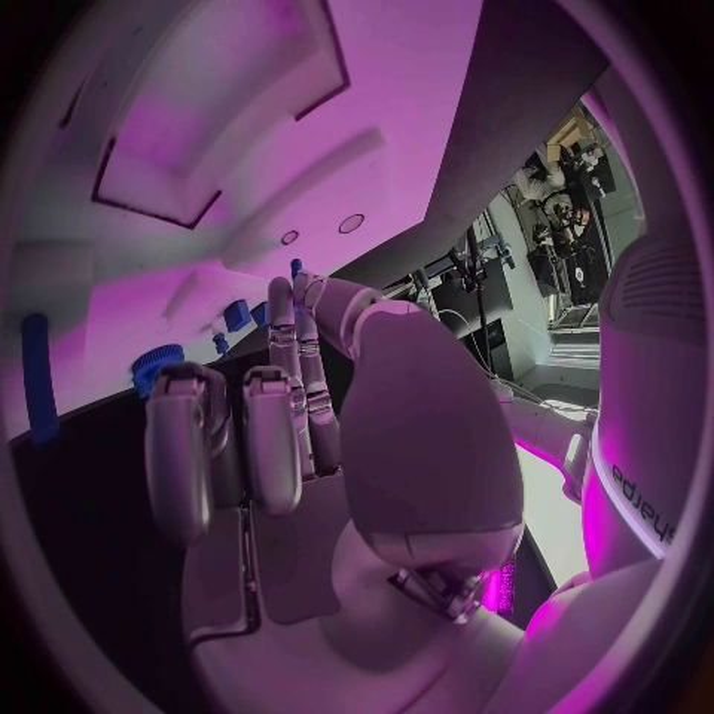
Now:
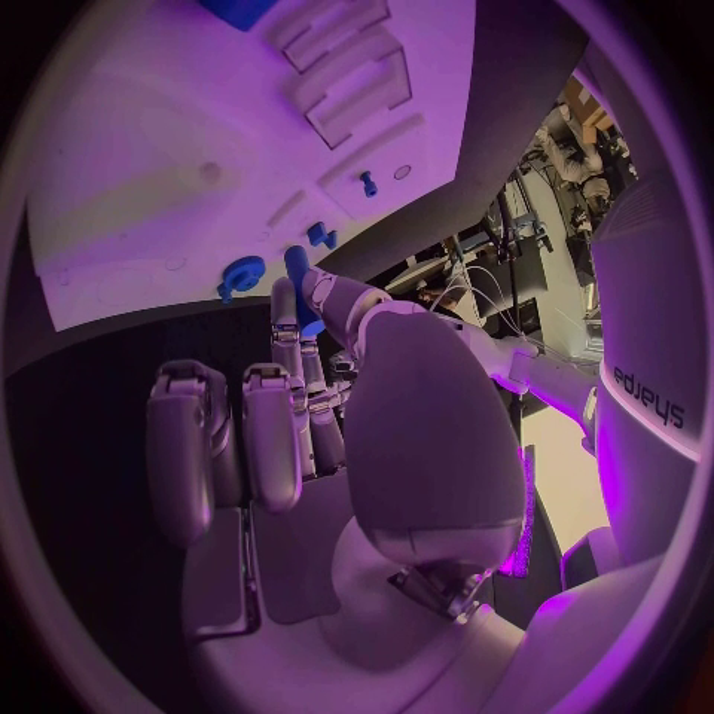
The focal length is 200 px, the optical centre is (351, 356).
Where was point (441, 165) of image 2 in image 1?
[407, 207]
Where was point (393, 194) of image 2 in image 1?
[343, 247]
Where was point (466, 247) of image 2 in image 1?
[431, 274]
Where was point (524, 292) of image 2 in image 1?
[490, 314]
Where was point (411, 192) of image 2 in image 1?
[367, 242]
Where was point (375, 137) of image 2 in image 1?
[300, 179]
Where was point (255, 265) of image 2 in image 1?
[171, 354]
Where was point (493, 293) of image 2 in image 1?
[459, 317]
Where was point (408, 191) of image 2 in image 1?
[363, 241]
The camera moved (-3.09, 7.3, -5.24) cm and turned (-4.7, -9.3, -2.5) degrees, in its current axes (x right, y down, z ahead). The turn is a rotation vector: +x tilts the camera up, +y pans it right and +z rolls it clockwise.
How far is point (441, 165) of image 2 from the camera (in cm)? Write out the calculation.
Match in image 1: (407, 207)
Lens distortion: too large to triangulate
Estimated depth ≈ 20.1 cm
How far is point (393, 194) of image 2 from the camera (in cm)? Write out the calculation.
Match in image 1: (343, 247)
Lens distortion: too large to triangulate
Estimated depth ≈ 23.1 cm
